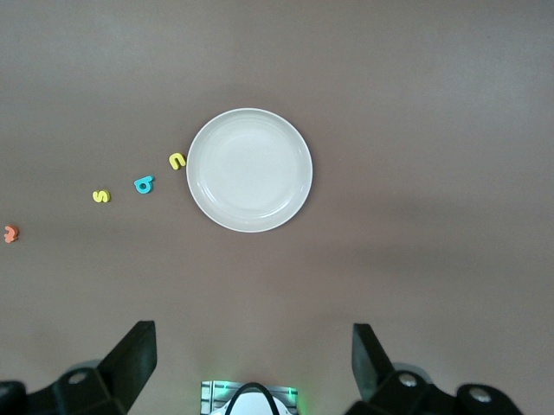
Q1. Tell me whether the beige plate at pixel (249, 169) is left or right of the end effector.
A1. left

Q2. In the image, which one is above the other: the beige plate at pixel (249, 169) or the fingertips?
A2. the beige plate at pixel (249, 169)

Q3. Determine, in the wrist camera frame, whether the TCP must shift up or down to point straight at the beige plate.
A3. up

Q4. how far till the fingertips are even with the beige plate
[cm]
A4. 39.7

